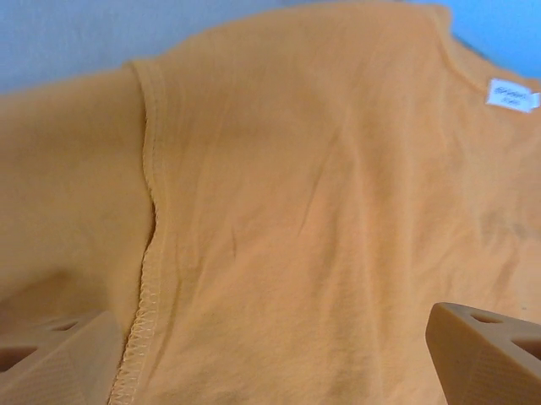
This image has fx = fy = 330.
The picture puts the surface at (40, 233) at a depth of 112 millimeters.
The straight-line distance between the surface at (232, 79) and the surface at (453, 35) is 167 millimeters.
Along the camera's viewing axis, the surface at (396, 112) is 187 millimeters out.
In the real scene, the surface at (396, 112) and the surface at (40, 233) are separated by 180 millimeters, point to point.
In this image, the depth of the surface at (477, 239) is roughly 211 millimeters.
As the crow flies, the surface at (105, 163) to the surface at (152, 266) is 43 millimeters.
